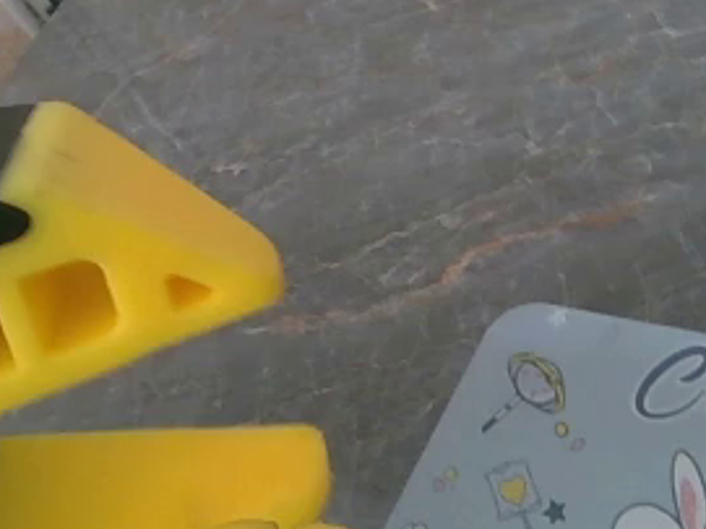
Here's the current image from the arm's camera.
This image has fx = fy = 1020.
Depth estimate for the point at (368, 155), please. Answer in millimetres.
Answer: 491
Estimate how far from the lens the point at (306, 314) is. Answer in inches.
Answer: 17.4
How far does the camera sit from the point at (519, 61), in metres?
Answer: 0.482
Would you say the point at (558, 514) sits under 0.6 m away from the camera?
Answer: yes
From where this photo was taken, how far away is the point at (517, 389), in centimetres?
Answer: 27.5
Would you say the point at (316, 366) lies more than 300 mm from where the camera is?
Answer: yes
